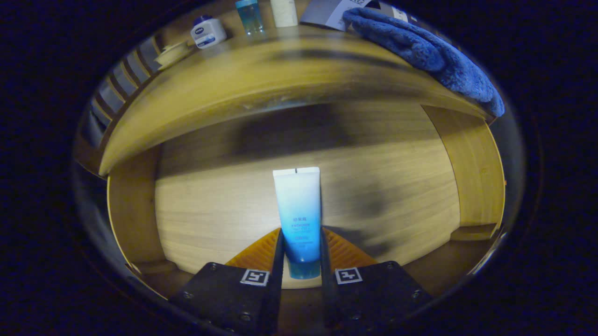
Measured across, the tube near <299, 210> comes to 36 millimeters.
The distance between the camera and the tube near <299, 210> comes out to 128 millimeters.
